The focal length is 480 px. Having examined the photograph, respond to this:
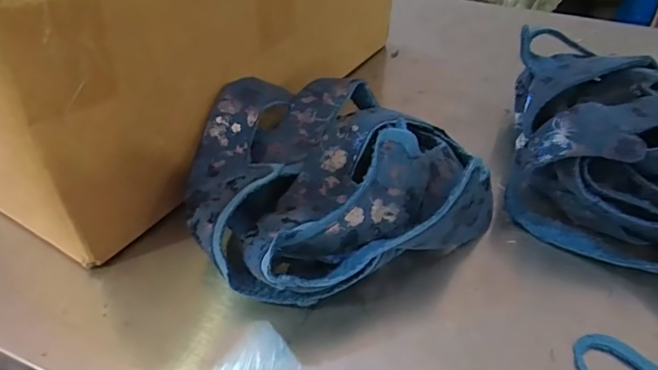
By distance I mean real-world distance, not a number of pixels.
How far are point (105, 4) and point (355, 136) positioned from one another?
0.223 metres

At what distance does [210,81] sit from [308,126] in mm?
100

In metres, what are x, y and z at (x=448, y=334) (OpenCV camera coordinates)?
(0.083, 0.103, 0.332)

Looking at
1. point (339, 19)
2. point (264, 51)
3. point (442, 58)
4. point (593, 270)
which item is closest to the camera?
point (593, 270)

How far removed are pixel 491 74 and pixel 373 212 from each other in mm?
410

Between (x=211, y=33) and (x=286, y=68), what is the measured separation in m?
0.119

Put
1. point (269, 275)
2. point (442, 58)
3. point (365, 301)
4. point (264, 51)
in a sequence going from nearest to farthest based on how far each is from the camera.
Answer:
point (269, 275) < point (365, 301) < point (264, 51) < point (442, 58)

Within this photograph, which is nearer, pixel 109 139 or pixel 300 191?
pixel 109 139

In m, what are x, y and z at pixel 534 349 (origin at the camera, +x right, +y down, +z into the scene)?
(0.139, 0.111, 0.325)

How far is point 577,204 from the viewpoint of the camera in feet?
1.320

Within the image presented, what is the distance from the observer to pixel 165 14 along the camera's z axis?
32.8 centimetres

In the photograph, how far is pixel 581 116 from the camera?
39.4 centimetres

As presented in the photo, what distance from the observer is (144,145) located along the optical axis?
359mm

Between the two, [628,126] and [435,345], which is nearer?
[435,345]

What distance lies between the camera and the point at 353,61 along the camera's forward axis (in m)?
0.620

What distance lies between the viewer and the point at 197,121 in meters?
0.394

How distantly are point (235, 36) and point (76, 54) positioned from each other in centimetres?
14.1

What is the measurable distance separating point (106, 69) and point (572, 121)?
0.356 meters

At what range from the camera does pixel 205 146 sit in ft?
1.282

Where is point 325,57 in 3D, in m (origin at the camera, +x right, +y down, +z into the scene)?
(-0.004, -0.146, 0.550)

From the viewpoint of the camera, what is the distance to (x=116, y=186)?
350mm

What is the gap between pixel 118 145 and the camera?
0.338 metres

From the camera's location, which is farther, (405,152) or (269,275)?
(405,152)
